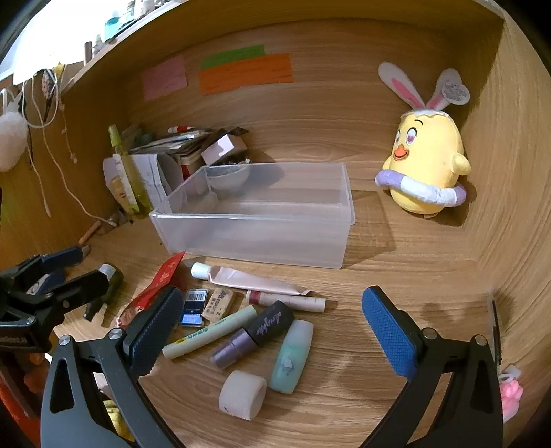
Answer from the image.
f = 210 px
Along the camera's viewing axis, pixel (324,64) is 30 cm out.
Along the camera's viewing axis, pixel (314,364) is 16 cm out.
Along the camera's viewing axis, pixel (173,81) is 38 cm out.
